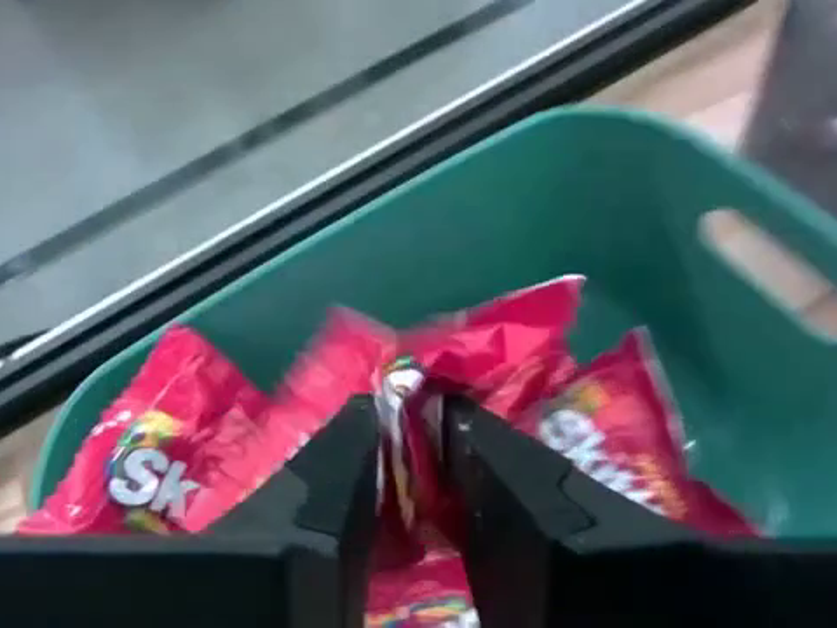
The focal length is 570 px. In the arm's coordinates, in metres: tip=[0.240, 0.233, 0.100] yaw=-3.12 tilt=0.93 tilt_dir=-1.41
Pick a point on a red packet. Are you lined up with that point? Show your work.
Red packet: at (396, 388)
Going straight down, the gripper lands at: (411, 417)
Gap right in the image ≈ -0.001 m
Gap up in the image ≈ 0.000 m
Image right, in the arm's axes = (cos(yaw), sin(yaw)) = (cos(-3.12), sin(-3.12)) = (-1.000, -0.022)
Image up, in the arm's axes = (-sin(yaw), cos(yaw)) = (0.022, -1.000)
Move = gap right × image right + gap up × image up = -0.001 × (-1.000, -0.022) + 0.000 × (0.022, -1.000) = (0.001, 0.000) m
Target = tip + move = (0.240, 0.233) + (0.001, 0.000) = (0.241, 0.233) m
Length of the move = √(0.001² + 0.000²) = 0.001 m
Lined up (within 0.02 m)? 0.001 < 0.02, so yes
